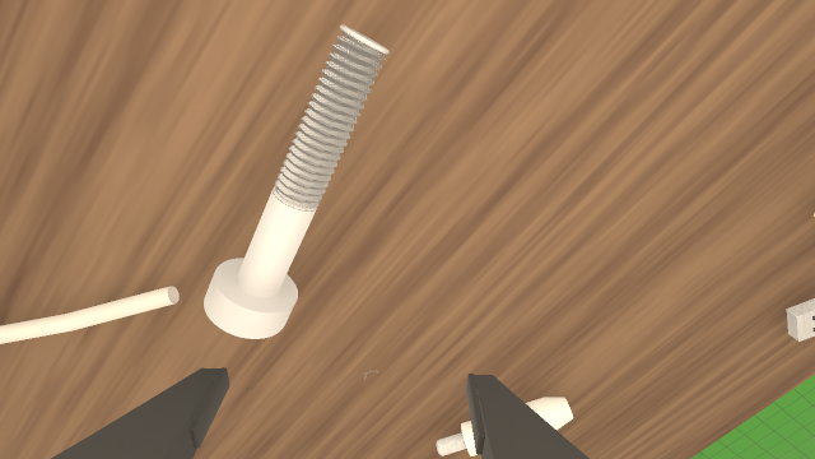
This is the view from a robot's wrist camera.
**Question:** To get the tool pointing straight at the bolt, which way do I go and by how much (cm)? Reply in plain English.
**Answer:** For a straight-on approach to the bolt, shift the end effector 1.0cm to the left and 5.1cm up.

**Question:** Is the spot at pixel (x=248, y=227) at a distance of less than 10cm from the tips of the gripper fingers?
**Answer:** yes

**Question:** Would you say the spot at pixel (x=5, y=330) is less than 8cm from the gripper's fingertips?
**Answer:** no

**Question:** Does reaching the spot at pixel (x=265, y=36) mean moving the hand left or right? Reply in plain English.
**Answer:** With the gripper as reference, the spot at pixel (x=265, y=36) sits to the left.

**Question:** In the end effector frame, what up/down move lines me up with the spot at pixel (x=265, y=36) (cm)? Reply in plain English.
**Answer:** The up/down offset of the spot at pixel (x=265, y=36) from the tool axis, in the gripper's own frame, is 8.5cm up.

